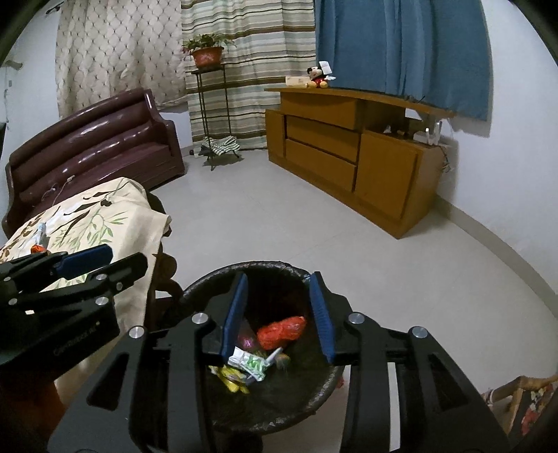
[request] Please report the distance between the lens and the spot at pixel <183, 329>. Answer in cm.
[reply] About 6.8 cm
[request] Work out how far the spot at pixel <366, 120> is from the spot at pixel <135, 103>. Answer in cm.
[reply] About 220.7 cm
[request] From where this photo was taken, how far away is the spot at pixel <231, 150> in cm?
[reply] About 186.0 cm
